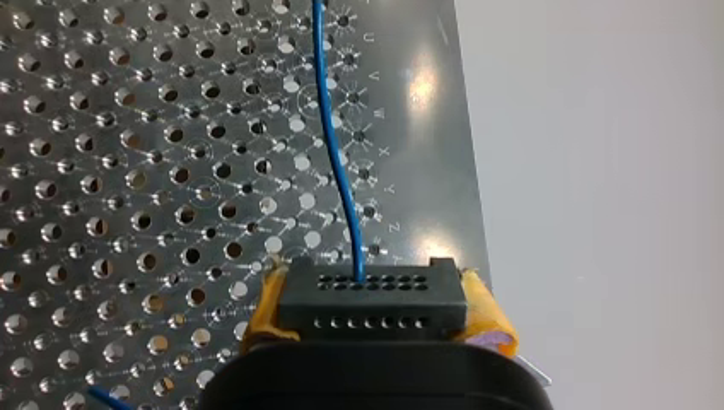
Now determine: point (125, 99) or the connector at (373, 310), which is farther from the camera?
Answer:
point (125, 99)
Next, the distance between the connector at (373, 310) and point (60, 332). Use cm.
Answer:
19.8 centimeters
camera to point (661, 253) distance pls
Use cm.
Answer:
30.4 centimeters
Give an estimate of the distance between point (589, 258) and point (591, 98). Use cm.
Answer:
9.2 centimeters
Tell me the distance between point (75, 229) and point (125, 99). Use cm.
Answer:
6.6 centimeters
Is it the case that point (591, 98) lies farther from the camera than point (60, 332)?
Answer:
yes
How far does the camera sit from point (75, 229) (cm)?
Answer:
24.2 centimeters
